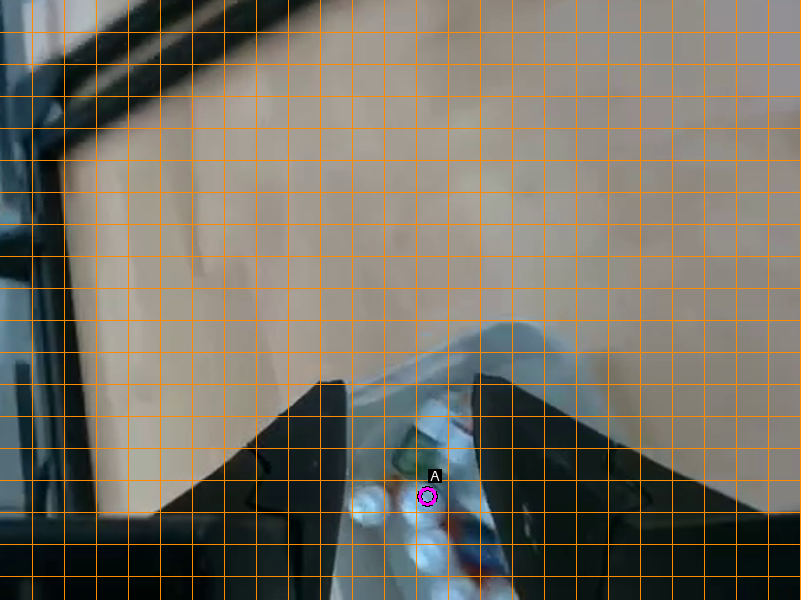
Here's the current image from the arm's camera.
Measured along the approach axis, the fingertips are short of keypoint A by 11.0 centimetres.
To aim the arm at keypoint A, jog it 2.3 centimetres right and 11.7 centimetres down.
